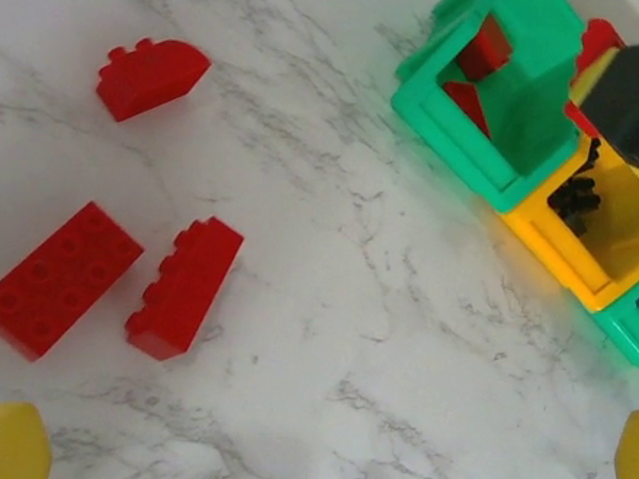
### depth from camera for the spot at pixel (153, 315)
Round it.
~24 centimetres.

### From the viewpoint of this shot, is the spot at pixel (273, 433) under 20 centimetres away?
No.

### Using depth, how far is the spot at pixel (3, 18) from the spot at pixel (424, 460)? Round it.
~33 centimetres.

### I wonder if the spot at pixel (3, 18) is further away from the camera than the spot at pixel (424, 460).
No.

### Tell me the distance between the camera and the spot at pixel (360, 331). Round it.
~34 centimetres.

